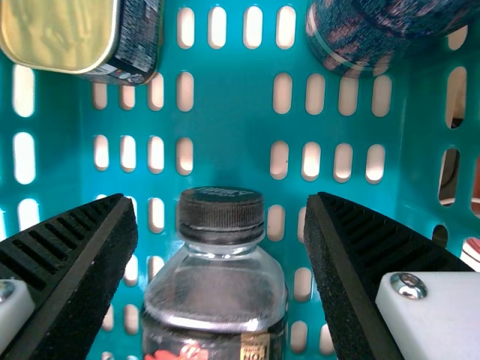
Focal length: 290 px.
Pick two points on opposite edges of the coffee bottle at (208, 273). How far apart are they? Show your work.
Real span: about 6.0 cm
Edge pixels: (157, 273), (283, 273)
Apparent span = 283 - 157 = 126 px
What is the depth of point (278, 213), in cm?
17.1
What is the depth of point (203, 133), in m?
0.169
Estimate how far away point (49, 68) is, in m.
0.124
